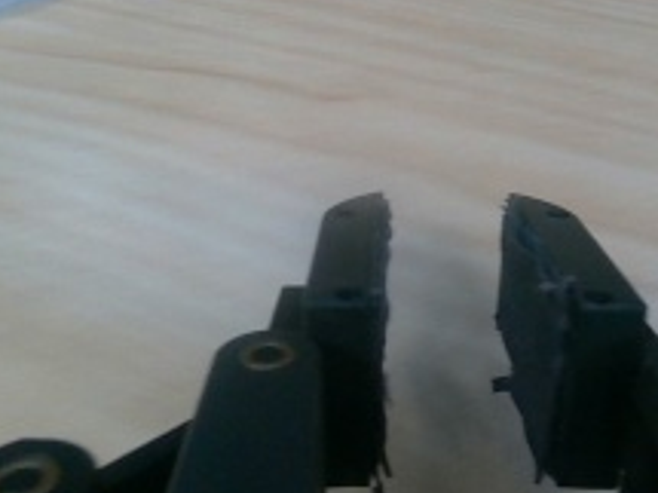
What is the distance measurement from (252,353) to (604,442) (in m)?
0.043

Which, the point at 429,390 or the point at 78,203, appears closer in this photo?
the point at 429,390

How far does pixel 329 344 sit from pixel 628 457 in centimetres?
3.7

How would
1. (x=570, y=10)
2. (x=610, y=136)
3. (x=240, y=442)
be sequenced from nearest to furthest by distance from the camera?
(x=240, y=442)
(x=610, y=136)
(x=570, y=10)

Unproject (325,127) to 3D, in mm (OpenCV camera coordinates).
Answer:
(0, -28, 158)

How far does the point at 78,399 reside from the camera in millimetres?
129

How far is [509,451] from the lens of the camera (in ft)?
0.384

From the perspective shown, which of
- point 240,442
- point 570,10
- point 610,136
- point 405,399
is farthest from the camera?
point 570,10

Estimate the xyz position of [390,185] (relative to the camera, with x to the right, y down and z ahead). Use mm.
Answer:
(14, -14, 148)

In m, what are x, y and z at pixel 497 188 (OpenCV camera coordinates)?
(0.037, -0.013, 0.145)

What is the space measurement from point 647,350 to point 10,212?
13.4cm

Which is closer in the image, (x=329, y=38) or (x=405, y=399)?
(x=405, y=399)

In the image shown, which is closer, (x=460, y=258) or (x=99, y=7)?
(x=460, y=258)

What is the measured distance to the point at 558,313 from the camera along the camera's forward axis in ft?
0.250

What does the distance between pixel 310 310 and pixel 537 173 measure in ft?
0.289

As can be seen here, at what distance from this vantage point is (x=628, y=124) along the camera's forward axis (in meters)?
0.151

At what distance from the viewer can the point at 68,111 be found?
166 mm

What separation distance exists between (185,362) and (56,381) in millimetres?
24

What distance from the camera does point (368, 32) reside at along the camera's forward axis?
0.565 feet

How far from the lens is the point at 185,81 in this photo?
168 millimetres

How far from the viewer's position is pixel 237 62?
0.170 meters

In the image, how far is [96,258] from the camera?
0.474 ft

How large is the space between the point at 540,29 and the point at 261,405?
140 mm
